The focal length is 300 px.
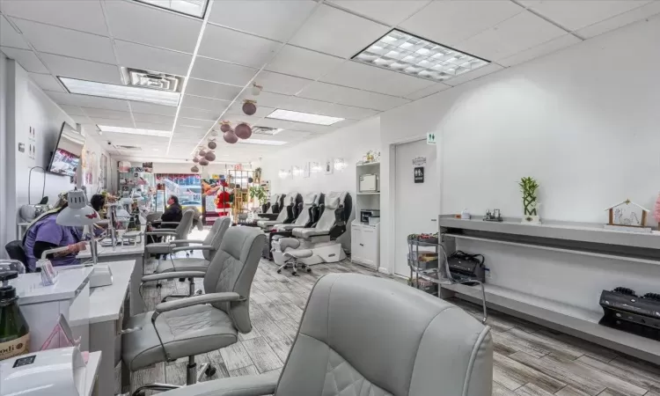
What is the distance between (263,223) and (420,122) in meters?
4.53

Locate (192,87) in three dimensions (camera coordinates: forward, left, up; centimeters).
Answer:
(427, 193, 155)

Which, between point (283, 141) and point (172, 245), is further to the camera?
point (283, 141)

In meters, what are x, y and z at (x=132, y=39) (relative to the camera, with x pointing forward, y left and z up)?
(2.96, 1.92, 1.54)

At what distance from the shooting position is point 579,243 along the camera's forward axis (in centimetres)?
299

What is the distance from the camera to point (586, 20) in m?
2.64

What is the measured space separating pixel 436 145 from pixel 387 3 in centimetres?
246

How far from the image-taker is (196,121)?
621 centimetres

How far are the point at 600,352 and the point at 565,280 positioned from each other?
0.68m

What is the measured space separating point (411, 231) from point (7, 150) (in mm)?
5367

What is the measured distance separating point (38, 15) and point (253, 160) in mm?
10971

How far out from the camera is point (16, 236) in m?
3.51

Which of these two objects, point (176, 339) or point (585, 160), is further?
point (585, 160)

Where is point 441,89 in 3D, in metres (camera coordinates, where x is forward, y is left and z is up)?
(4.34, -1.59, 1.55)

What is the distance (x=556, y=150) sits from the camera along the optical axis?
10.5 feet

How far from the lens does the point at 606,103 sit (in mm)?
2861

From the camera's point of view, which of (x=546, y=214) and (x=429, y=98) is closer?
(x=546, y=214)

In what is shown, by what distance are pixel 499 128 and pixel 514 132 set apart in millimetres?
188

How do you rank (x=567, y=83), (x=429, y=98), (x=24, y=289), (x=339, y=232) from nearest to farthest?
1. (x=24, y=289)
2. (x=567, y=83)
3. (x=429, y=98)
4. (x=339, y=232)

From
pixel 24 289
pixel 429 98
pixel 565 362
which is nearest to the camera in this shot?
pixel 24 289

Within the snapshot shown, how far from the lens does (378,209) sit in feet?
19.9

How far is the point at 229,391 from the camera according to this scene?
3.20 feet

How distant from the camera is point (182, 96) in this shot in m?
4.68
